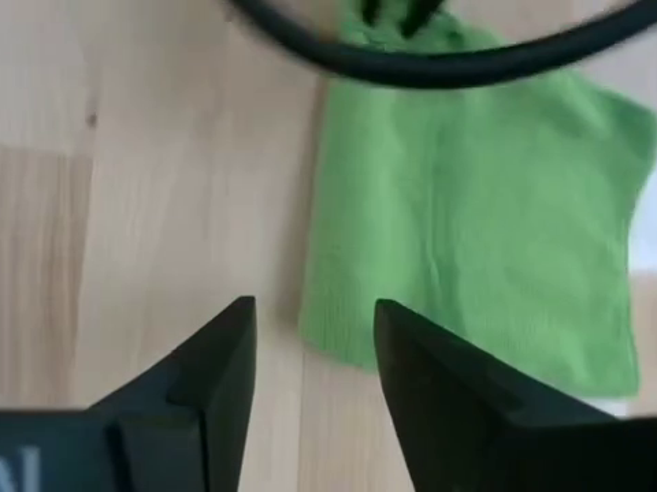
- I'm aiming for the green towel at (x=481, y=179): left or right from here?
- Right
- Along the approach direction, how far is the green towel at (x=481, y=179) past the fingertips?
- ~14.2 cm
